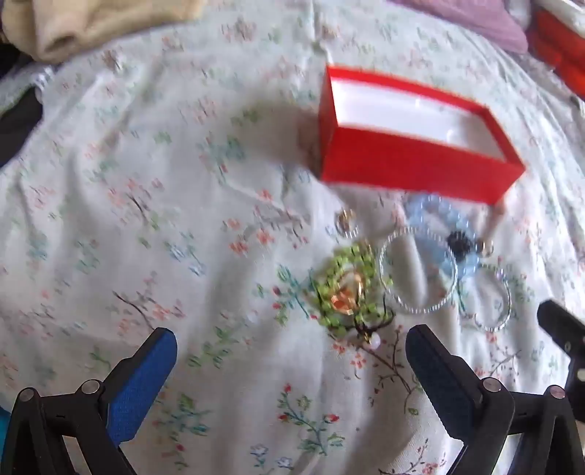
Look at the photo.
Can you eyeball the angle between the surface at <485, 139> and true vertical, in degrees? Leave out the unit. 81
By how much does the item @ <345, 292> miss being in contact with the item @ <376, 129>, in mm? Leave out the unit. 49
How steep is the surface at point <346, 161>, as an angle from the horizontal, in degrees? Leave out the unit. 85
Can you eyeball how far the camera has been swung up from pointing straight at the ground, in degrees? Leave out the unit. 24
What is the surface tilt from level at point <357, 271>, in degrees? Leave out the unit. 5
